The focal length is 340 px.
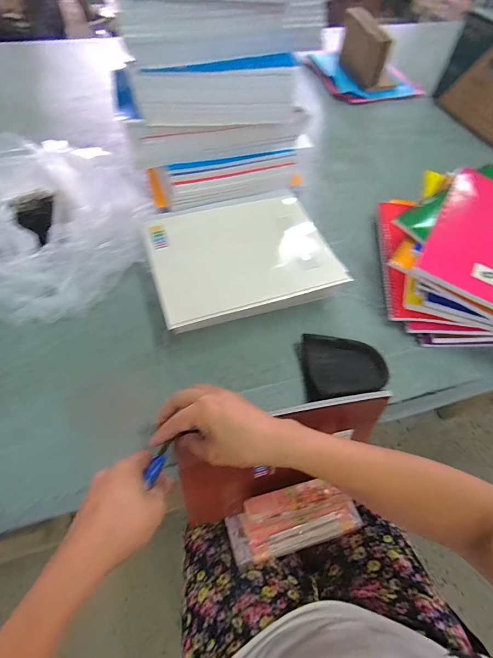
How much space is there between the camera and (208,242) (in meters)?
0.50

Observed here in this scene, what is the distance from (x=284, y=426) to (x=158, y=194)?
0.41 metres

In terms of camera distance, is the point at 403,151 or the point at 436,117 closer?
the point at 403,151

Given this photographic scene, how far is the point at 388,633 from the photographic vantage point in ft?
1.23

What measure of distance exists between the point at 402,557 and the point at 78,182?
722mm

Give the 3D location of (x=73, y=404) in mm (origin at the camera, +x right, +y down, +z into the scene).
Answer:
(-213, 93, 413)

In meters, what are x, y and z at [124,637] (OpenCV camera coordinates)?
(-0.347, 0.872, 0.949)

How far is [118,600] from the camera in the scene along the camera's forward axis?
0.97m

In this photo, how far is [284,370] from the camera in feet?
1.47

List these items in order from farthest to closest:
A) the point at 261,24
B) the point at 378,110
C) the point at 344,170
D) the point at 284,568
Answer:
the point at 378,110
the point at 344,170
the point at 284,568
the point at 261,24

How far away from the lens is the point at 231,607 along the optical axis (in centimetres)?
42.3

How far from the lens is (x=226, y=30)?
41.6 centimetres

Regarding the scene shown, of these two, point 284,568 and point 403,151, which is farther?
point 403,151

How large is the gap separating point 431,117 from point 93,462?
1034mm

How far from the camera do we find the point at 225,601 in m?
0.43

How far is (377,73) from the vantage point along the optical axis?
0.86m

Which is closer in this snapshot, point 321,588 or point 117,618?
point 321,588

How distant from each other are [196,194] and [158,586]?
44.36 inches

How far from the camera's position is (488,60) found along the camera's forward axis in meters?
0.76

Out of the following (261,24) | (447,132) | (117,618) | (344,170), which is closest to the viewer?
(261,24)

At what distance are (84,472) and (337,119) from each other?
91.5 cm

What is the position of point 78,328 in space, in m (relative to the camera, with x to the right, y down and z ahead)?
(-0.236, -0.001, 0.470)

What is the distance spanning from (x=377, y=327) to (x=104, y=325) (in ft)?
1.27
